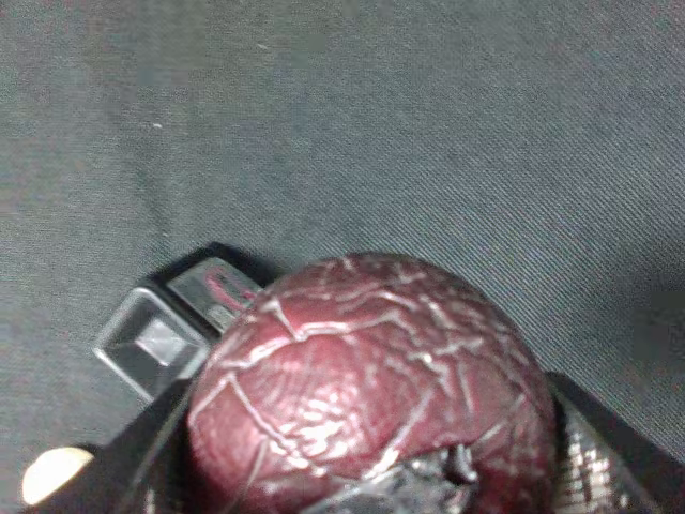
Operator: What's the z-distance of the spot at pixel <254, 358> from the camera? Roughly is fine. Use a full sentence.
Robot: The picture puts the spot at pixel <254, 358> at a depth of 0.09 metres.
Operator: Okay, how far behind the ridged maroon ball at <375, 386> does the spot at pixel <72, 295> sit? Roughly is fine. Use a full sentence.
Robot: The front-to-back separation from the ridged maroon ball at <375, 386> back to the spot at pixel <72, 295> is 0.25 metres.
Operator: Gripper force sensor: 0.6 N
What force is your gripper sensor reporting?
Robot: 0.6 N
Operator: Could you tell me how far apart the spot at pixel <641, 399> and the ridged maroon ball at <375, 386> really are? Roughly is fine. Use a full sentence.
Robot: Going straight from the spot at pixel <641, 399> to the ridged maroon ball at <375, 386> covers 0.26 metres.
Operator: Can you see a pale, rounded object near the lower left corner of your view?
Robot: Yes, there is one.
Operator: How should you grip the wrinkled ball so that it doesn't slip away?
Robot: Hold it around its widest part with even, gentle pressure from both sides.
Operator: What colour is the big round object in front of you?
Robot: Maroon
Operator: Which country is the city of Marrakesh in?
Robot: Marrakesh is in Morocco.
